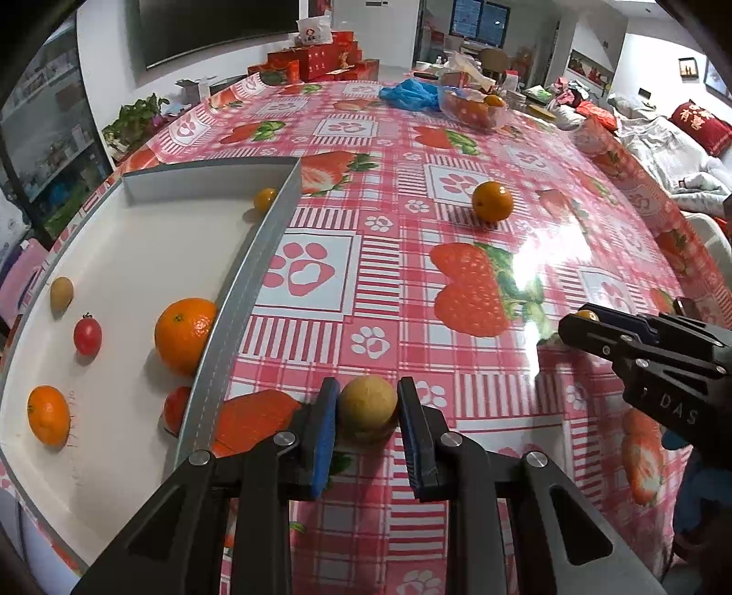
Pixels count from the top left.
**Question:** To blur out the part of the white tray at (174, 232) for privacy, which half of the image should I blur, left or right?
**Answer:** Left

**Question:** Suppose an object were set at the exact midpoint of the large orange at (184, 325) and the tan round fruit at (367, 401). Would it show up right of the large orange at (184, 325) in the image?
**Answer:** Yes

